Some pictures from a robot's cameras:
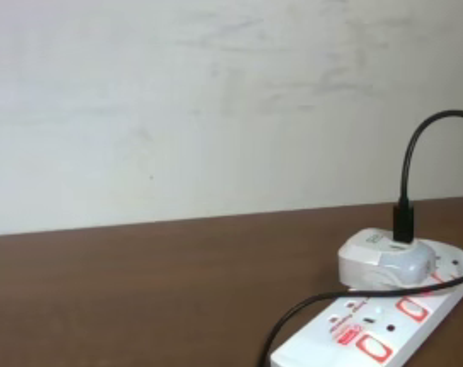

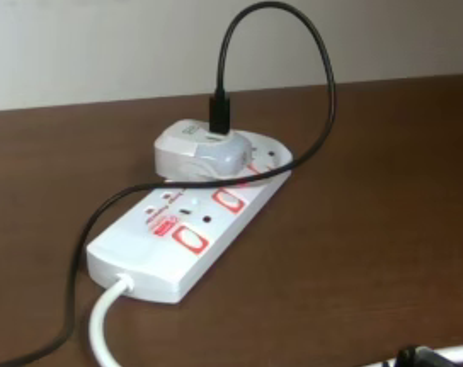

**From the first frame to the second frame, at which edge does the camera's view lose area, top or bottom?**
top

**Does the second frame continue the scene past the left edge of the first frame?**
no

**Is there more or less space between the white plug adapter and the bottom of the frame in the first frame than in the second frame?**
less

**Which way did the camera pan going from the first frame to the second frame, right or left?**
right

